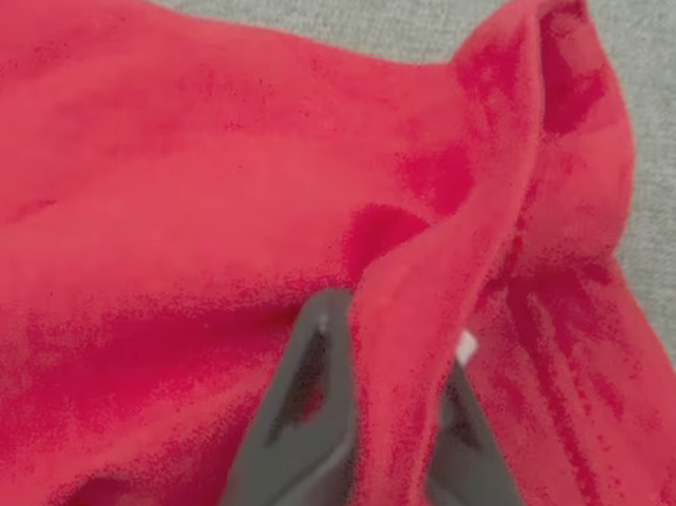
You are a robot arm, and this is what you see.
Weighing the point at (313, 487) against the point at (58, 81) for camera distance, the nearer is the point at (313, 487).
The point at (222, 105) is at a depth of fourteen centimetres.
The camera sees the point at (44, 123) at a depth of fourteen centimetres.
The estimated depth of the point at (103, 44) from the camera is fifteen centimetres.
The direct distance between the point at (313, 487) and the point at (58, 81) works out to nine centimetres.
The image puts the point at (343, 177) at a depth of thirteen centimetres.
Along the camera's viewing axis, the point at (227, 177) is thirteen centimetres out.
